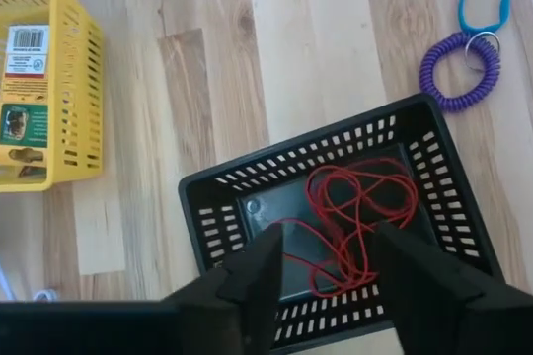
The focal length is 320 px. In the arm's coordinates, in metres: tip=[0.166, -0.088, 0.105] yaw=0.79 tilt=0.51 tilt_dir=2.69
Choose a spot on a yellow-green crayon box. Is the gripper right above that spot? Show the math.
Yellow-green crayon box: at (21, 134)
Where the gripper would land: (348, 229)
Gap right in the image: about -0.252 m
Gap up in the image: about 0.074 m
Image right, in the arm's axes = (cos(yaw), sin(yaw)) = (cos(0.79), sin(0.79)) = (0.704, 0.710)
Image up, in the arm's axes = (-sin(yaw), cos(yaw)) = (-0.710, 0.704)
Move = gap right * image right + gap up * image up = -0.252 * (0.704, 0.710) + 0.074 * (-0.710, 0.704) = (-0.230, -0.127) m
Target = tip + move = (0.166, -0.088) + (-0.230, -0.127) = (-0.064, -0.215) m
Distance to move = sqrt((-0.230)^2 + (-0.127)^2) = 0.263 m
Lined up (within 0.02 m)? 0.263 >= 0.02, so no
